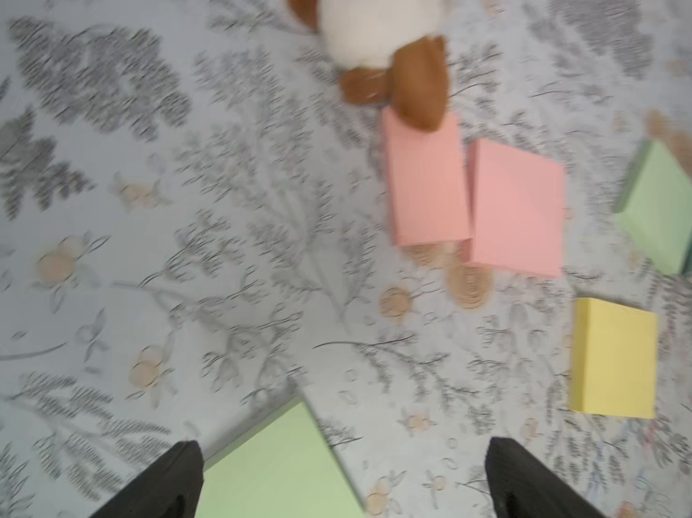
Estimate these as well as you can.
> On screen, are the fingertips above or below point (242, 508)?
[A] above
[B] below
[A] above
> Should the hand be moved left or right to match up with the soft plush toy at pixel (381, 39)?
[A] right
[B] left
[A] right
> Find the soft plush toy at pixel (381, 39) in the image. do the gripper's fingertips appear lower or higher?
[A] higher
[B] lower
[B] lower
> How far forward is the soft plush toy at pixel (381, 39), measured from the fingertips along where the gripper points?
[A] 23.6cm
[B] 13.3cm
[B] 13.3cm
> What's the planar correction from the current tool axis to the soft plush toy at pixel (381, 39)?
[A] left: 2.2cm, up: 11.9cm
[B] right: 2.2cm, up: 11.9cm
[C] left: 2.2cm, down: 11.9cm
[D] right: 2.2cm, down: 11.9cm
[B] right: 2.2cm, up: 11.9cm
